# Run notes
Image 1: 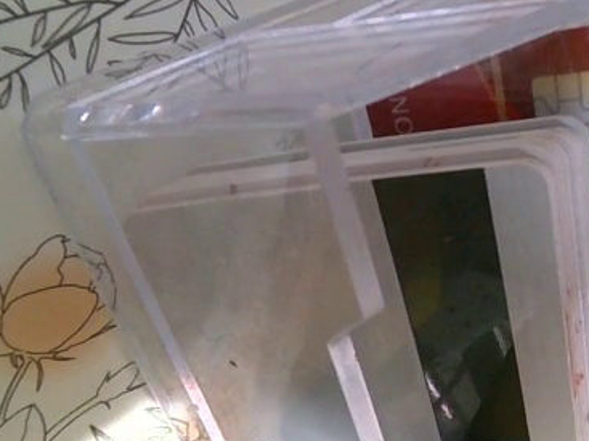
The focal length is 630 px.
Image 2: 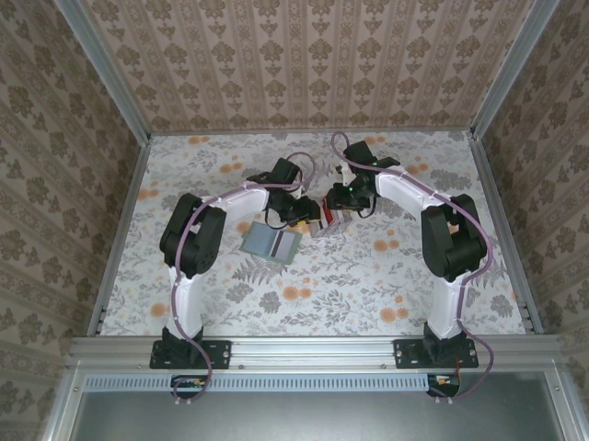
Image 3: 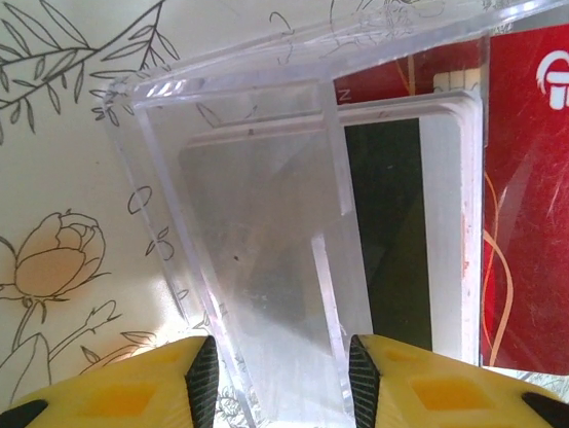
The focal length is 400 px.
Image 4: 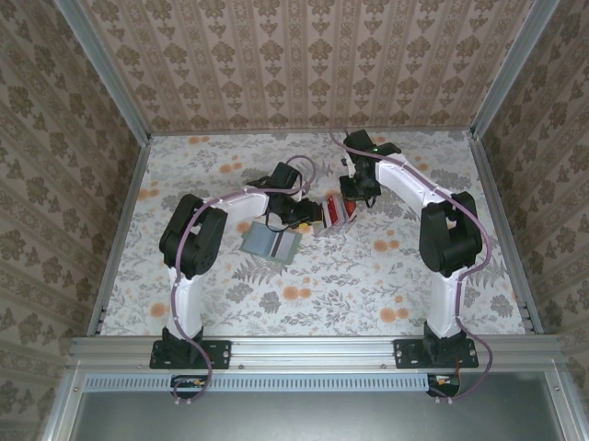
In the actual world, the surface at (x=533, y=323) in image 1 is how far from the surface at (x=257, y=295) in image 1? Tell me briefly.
34 millimeters or so.
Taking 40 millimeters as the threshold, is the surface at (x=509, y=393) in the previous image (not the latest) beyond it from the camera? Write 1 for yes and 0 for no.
1
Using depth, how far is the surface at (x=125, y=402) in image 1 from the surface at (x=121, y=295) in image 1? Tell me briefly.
About 18 millimeters.
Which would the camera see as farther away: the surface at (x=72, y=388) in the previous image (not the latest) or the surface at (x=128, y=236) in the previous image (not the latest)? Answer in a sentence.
The surface at (x=128, y=236) in the previous image (not the latest) is the more distant one.
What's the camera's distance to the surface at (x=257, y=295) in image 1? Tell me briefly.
Roughly 81 millimeters from the viewpoint.
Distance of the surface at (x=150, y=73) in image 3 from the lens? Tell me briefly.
Roughly 84 millimeters.
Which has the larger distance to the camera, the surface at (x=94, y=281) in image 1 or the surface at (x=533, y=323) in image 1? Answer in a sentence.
I think the surface at (x=94, y=281) in image 1.
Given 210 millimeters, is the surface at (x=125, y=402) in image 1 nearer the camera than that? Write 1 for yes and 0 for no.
1
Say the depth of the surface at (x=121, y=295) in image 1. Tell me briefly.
Estimated at 98 millimeters.
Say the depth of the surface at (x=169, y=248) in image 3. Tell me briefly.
Close to 97 millimeters.
